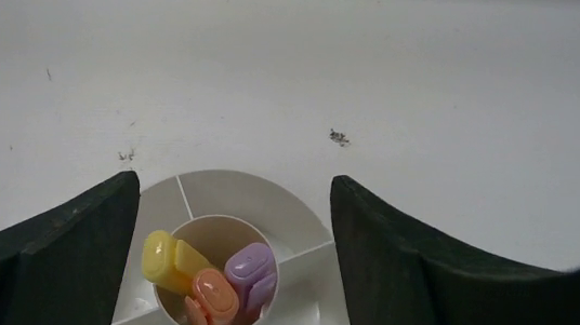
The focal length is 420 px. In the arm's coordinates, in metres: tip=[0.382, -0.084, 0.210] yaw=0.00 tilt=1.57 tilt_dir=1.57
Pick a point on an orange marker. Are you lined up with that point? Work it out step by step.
Orange marker: at (212, 310)
Going straight down, the gripper lands at: (223, 263)
Gap right in the picture ≈ -0.004 m
Gap up in the picture ≈ -0.023 m
Picture right, in the arm's axes = (cos(yaw), sin(yaw)) = (cos(0.00), sin(0.00)) = (1.000, 0.000)
Picture up, in the arm's axes = (-sin(yaw), cos(yaw)) = (0.000, 1.000)
Move = gap right × picture right + gap up × picture up = -0.004 × (1.000, 0.000) + (-0.023) × (0.000, 1.000) = (-0.004, -0.023) m
Target = tip + move = (0.382, -0.084) + (-0.004, -0.023) = (0.378, -0.107) m
Length of the move = √((-0.004)² + (-0.023)²) = 0.023 m
Lined up (within 0.02 m)? 0.023 ≥ 0.02, so no
